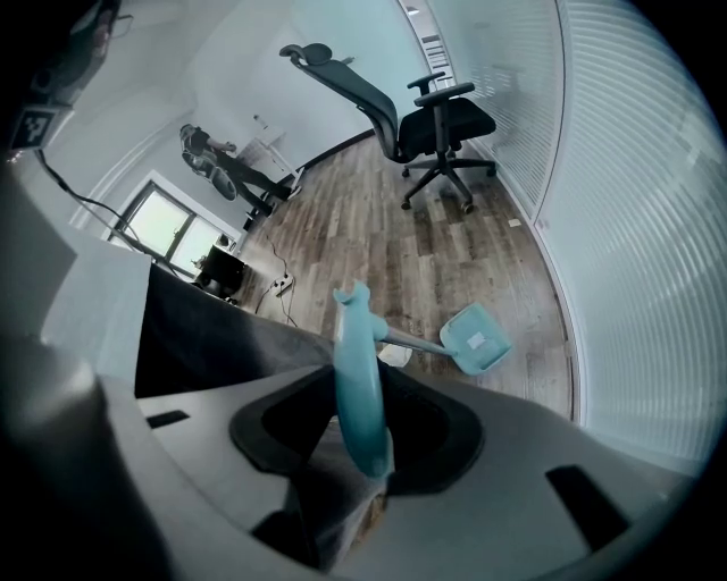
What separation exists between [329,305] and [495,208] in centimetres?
117.3

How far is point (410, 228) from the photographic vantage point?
3.357ft

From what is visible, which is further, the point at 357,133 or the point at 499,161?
the point at 357,133

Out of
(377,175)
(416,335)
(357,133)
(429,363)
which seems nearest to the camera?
(429,363)

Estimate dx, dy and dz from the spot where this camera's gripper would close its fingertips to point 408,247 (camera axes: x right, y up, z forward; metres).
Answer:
(0.281, 0.270, 0.867)

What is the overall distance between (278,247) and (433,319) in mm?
1682

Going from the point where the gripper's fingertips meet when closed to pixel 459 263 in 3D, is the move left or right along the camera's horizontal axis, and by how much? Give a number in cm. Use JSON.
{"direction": "right", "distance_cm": 49.9}

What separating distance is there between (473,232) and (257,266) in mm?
2109

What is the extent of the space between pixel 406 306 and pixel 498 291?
0.443 m

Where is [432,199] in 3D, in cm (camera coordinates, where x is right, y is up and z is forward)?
(47.6, 58.0, 103.5)

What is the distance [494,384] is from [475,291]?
1.344 feet

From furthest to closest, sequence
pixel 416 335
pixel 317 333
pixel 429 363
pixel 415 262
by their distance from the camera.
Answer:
pixel 317 333 > pixel 415 262 > pixel 416 335 > pixel 429 363

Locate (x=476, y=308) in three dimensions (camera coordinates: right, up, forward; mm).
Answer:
(503, -103, 663)

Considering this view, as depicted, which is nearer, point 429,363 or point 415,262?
point 429,363

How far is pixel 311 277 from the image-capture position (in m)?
1.273

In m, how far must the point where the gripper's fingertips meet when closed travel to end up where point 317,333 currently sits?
1.000

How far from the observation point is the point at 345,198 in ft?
4.997

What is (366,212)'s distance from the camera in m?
1.289

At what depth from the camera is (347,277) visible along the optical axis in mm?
1106

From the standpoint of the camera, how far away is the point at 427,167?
1017 millimetres

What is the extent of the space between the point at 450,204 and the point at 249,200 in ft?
8.284

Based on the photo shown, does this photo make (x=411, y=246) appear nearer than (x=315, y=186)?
Yes

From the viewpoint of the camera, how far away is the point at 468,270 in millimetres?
751

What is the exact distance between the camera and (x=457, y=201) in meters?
0.932

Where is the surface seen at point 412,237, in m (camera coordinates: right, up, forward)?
(0.308, 0.284, 0.987)

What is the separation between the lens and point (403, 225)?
1.061 metres

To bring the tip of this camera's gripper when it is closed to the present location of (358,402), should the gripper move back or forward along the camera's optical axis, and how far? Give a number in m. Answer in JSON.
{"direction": "back", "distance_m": 0.025}
